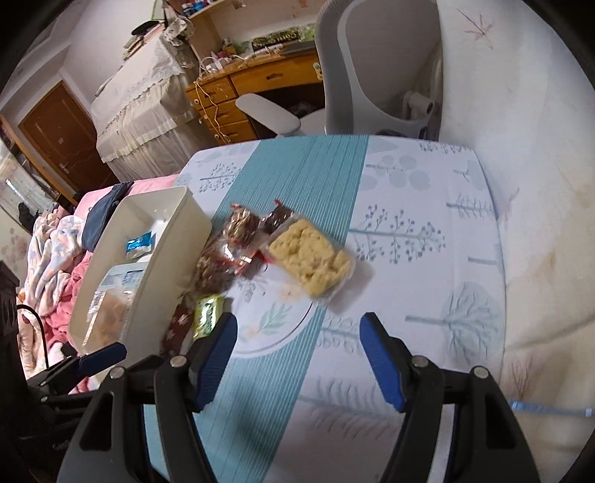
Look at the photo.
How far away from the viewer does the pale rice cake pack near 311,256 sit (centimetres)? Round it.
24 cm
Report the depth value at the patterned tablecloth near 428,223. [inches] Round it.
10 in
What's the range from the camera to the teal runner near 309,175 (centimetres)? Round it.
34 cm
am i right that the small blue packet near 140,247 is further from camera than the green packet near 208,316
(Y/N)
Y
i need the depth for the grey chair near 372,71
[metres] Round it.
0.29 m
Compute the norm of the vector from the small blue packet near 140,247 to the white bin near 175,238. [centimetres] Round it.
17 cm
